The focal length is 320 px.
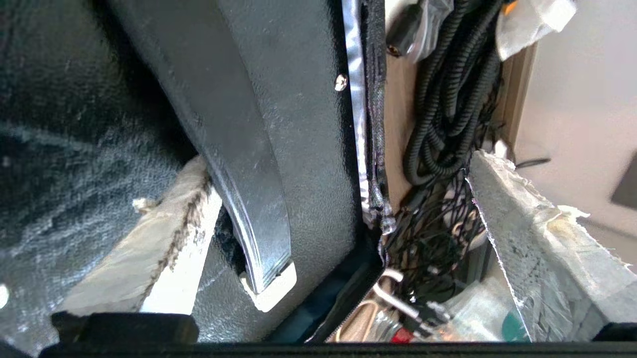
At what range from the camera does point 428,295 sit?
2.194 ft

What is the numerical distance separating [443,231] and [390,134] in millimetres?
357

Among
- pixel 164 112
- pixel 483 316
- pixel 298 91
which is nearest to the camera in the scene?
pixel 164 112

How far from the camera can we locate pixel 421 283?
0.703 m

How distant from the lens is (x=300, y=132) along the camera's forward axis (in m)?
0.268

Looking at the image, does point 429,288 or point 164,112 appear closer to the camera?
point 164,112

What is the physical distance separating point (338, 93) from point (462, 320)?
503 mm

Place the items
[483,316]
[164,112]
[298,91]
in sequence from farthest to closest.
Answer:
[483,316]
[298,91]
[164,112]

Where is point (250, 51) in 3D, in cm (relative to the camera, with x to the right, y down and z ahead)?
(-4.6, -8.8, 21.6)

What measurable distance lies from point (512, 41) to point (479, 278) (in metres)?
0.445

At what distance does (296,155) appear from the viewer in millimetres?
260

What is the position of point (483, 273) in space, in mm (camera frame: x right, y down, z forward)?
(334, 183, 652)

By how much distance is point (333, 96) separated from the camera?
0.285 m

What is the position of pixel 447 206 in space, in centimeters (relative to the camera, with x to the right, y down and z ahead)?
(28.0, 5.1, 70.4)

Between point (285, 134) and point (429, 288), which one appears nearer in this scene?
point (285, 134)

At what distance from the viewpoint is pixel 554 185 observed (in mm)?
811

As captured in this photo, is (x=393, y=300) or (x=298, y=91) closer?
(x=298, y=91)

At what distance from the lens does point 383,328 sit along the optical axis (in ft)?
2.274

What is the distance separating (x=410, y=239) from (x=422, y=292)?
0.118 metres

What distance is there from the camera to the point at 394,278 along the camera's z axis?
64.5 centimetres

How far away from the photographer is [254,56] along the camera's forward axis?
21.9 cm

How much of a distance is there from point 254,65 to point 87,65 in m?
0.107

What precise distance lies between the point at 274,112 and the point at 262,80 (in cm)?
2.8
